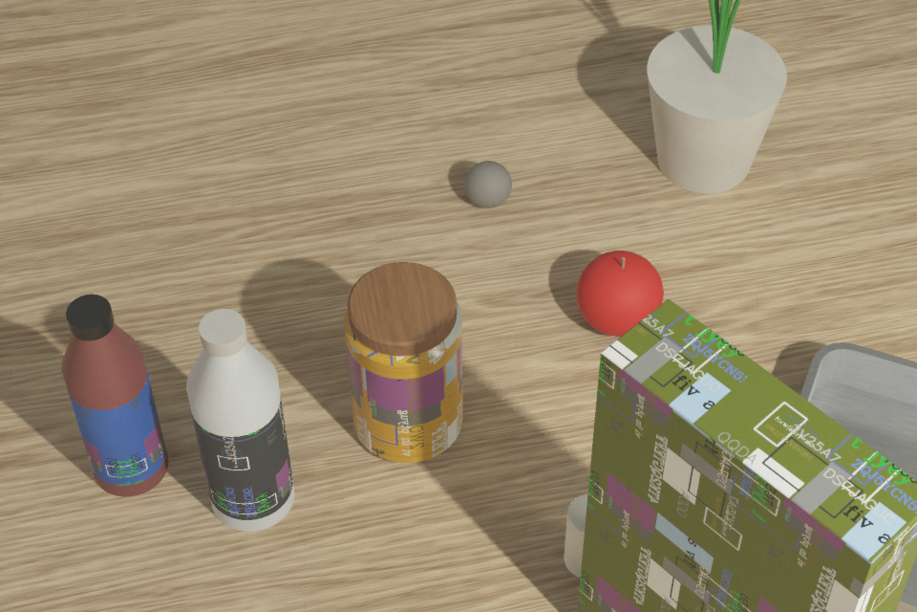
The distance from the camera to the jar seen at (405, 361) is 46.3 inches.
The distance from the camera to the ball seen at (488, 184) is 55.5 inches.
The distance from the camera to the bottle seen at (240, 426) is 44.8 inches.
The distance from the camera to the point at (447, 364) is 47.2 inches.
